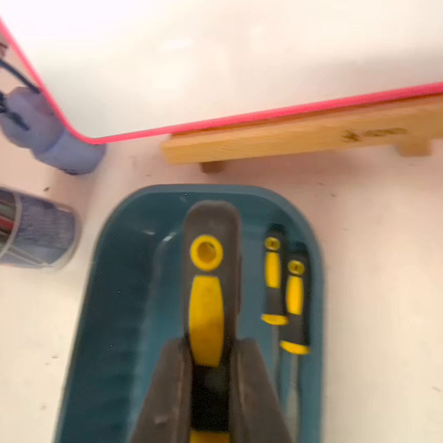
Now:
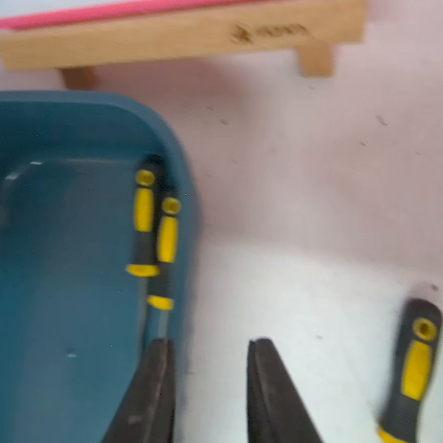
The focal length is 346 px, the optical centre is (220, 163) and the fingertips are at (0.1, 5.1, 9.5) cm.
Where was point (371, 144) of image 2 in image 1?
out of view
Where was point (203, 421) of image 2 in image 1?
out of view
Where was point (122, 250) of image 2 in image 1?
[256, 301]
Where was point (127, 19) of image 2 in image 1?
[259, 126]
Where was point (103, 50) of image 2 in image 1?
[241, 150]
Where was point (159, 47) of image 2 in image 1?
[285, 146]
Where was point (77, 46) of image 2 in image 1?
[221, 147]
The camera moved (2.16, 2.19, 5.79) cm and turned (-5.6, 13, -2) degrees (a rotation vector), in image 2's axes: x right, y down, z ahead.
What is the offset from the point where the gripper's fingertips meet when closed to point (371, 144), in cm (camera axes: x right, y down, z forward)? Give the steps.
Same point in image 1: out of view, so can't triangulate
Depth by eye ≈ 19.2 cm
Right of the camera = (x − centre x) × depth / focal length = (371 − 220) × 19.2 / 346 = 8.4 cm
Down from the camera = (y − centre y) × depth / focal length = (144 − 163) × 19.2 / 346 = -1.1 cm
From the fingertips = (right, down, depth) − fingertips = (8.4, -1.1, 19.2) − (0.1, 5.1, 9.5) = (8.3, -6.2, 9.7) cm
Between the fingers? no
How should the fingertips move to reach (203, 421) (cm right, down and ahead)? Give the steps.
Same point in image 1: out of view, so can't triangulate
Depth by eye ≈ 17.6 cm
Right of the camera ≈ -0.8 cm
Down from the camera ≈ 12.3 cm
From the fingertips = (right, down, depth) − fingertips = (-0.8, 12.3, 17.6) − (0.1, 5.1, 9.5) = (-0.9, 7.2, 8.1) cm
Between the fingers? no
